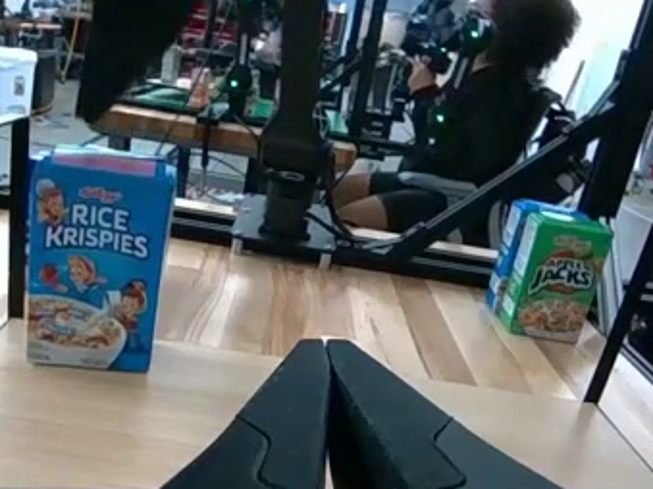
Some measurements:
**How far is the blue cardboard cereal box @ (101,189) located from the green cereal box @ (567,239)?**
Around 48 cm.

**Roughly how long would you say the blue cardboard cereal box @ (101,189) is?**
13 cm end to end.

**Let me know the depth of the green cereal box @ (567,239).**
Roughly 62 cm from the viewpoint.

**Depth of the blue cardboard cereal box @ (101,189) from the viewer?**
Its depth is about 34 cm.

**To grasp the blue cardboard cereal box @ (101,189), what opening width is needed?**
It measures about 7 cm.

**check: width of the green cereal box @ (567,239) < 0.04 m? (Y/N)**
N

